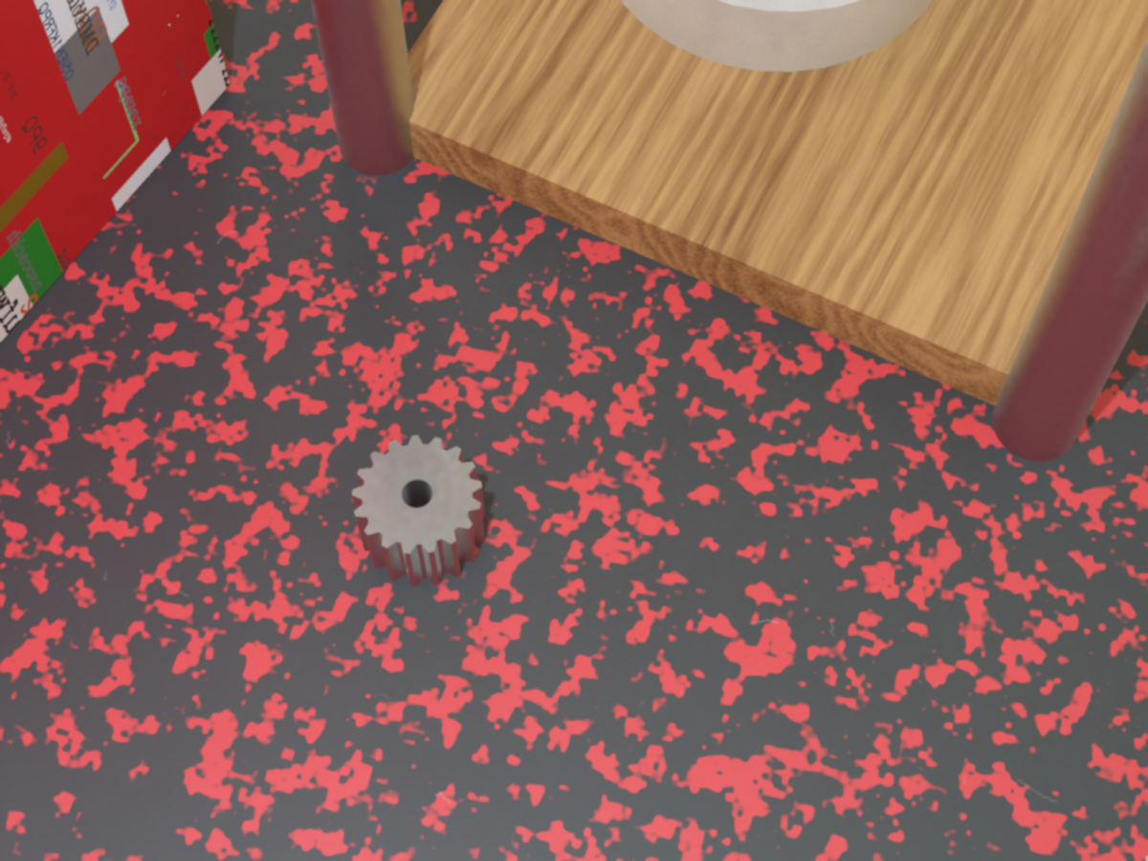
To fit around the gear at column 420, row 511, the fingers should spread three centimetres.
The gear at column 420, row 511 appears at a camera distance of forty-four centimetres.
